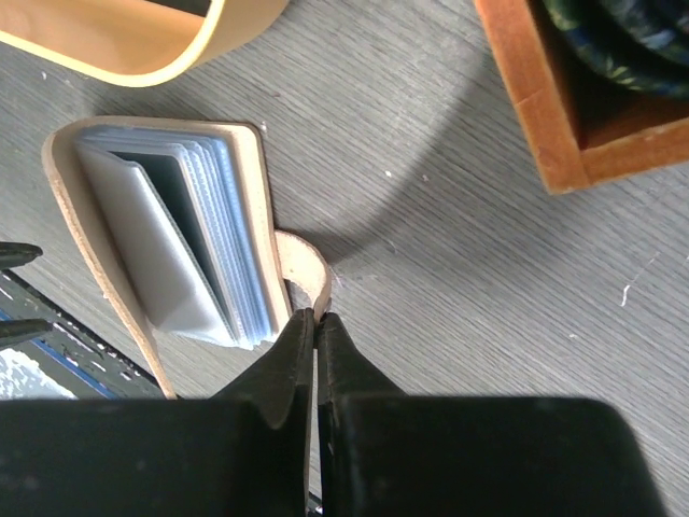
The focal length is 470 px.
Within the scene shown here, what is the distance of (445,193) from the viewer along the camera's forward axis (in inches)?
5.59

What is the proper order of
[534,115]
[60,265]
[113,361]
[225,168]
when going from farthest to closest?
[113,361] → [60,265] → [225,168] → [534,115]

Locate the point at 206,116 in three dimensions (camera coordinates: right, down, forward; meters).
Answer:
(-0.049, -0.050, 0.162)

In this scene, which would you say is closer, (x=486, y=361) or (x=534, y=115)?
(x=534, y=115)

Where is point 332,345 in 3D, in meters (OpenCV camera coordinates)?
(-0.003, 0.020, 0.109)

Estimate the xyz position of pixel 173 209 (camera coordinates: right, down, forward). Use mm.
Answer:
(-61, -17, 163)

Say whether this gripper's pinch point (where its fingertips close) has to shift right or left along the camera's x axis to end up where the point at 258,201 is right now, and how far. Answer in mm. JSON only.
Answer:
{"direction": "left", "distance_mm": 21}

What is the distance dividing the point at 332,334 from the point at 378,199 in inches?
2.09

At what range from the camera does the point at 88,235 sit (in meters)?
0.167

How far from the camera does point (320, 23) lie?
12.8cm

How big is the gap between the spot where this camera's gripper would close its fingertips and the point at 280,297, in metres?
0.043

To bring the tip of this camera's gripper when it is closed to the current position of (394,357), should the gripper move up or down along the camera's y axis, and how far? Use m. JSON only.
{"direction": "down", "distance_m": 0.021}

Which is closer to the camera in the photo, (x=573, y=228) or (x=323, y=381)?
(x=323, y=381)

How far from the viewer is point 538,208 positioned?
133mm

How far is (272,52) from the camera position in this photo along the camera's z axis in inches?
5.45

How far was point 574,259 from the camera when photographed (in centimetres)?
13.7

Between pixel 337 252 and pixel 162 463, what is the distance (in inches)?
5.64

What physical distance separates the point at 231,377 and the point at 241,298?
0.091m

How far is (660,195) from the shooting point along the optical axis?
0.119 meters

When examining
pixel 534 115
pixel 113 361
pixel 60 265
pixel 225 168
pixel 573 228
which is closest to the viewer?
pixel 534 115

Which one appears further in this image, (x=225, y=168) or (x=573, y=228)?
(x=225, y=168)

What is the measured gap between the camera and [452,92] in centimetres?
12.4

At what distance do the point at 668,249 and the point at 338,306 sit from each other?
0.362ft

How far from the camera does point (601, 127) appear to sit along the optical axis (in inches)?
3.00

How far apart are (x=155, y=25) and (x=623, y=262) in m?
0.149

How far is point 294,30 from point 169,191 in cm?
6.8

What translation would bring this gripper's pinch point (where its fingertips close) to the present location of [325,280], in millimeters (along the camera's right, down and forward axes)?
(3, -12, 19)
